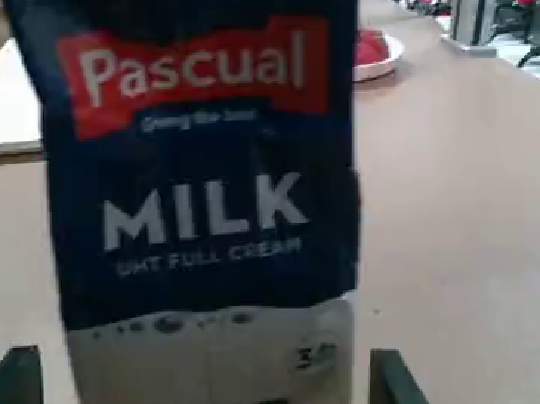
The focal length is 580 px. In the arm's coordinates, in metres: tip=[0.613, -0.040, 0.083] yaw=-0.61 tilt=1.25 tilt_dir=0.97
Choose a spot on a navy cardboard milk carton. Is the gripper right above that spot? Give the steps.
Navy cardboard milk carton: pixel (194, 169)
Going straight down, the gripper lands at: (210, 355)
Error right in the picture ≈ 0.000 m
Error up in the picture ≈ -0.012 m, ignoring height (the point only appears above the landing spot because of the viewpoint)
Picture right, in the arm's axes = (cos(yaw), sin(yaw)) = (cos(-0.61), sin(-0.61)) = (0.820, -0.573)
Picture up, in the arm's axes = (-sin(yaw), cos(yaw)) = (0.573, 0.820)
Move = error right × picture right + error up × picture up = 0.000 × (0.820, -0.573) + (-0.012) × (0.573, 0.820) = (-0.007, -0.010) m
Target = tip + move = (0.613, -0.040) + (-0.007, -0.010) = (0.606, -0.050) m
Distance to move = √((-0.007)² + (-0.010)²) = 0.012 m
Lined up (within 0.02 m)? 0.012 < 0.02, so yes
